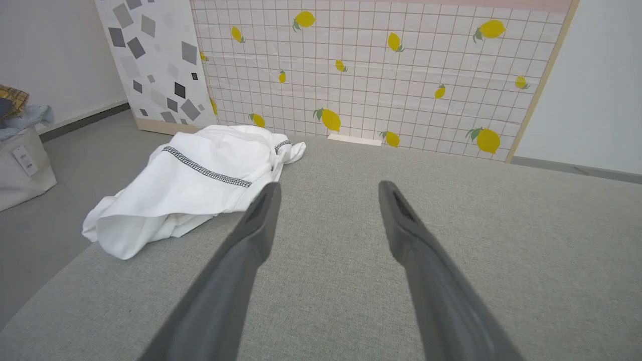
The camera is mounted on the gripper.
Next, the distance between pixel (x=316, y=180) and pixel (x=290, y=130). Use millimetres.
Approx. 754 millimetres
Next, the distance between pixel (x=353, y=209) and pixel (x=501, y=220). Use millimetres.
Approx. 184 millimetres
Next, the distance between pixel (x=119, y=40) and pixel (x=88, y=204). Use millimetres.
Approx. 756 millimetres
